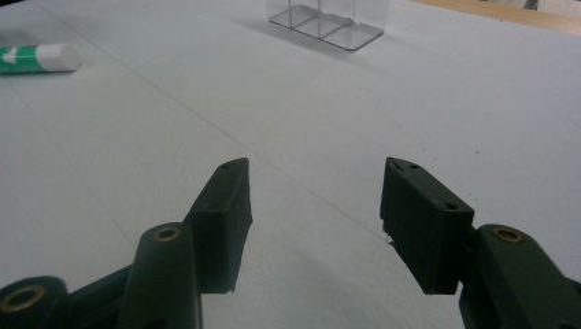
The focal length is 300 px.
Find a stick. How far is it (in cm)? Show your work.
Pixel: (37, 58)
Opposite edges: (40, 46), (41, 72)
Span in pixels = sqrt((41 - 40)**2 + (72 - 46)**2) = 26 px
Actual span ~ 2.5 cm
Distance = focal length * actual span / span in pixels = 300 * 2.5 / 26 = 28.8 cm
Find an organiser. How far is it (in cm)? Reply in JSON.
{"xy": [329, 21], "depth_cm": 29.0}
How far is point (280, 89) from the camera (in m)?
0.260
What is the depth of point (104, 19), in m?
0.395
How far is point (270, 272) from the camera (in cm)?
15.4
